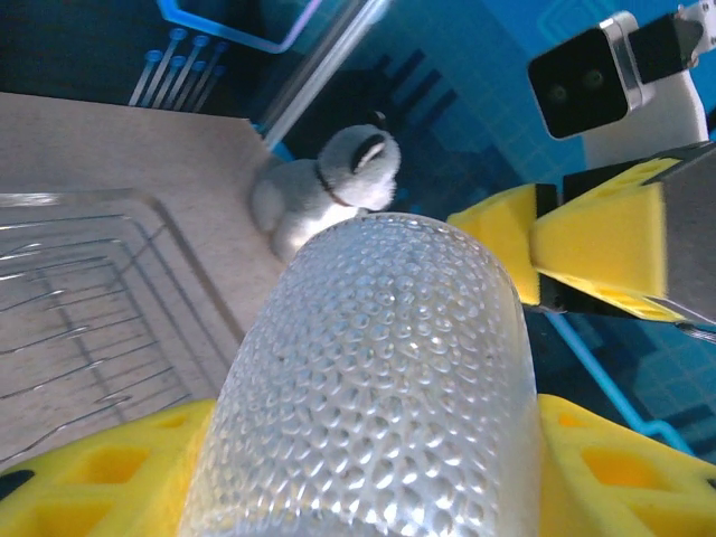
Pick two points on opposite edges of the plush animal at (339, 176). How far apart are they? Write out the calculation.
Physical size ~ 23.6 cm
Opposite edges: (255, 223), (398, 144)
Apparent size = sqrt((398 - 255)**2 + (223 - 144)**2) = 163 px
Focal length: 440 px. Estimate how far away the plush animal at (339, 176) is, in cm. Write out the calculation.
Depth = focal length * physical size / apparent size = 440 * 23.6 / 163 = 63.7 cm
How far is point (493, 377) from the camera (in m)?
0.073
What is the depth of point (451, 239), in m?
0.094
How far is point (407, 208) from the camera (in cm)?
75.8
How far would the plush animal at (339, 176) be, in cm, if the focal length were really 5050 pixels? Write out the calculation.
Depth = focal length * physical size / apparent size = 5050 * 23.6 / 163 = 731.2 cm
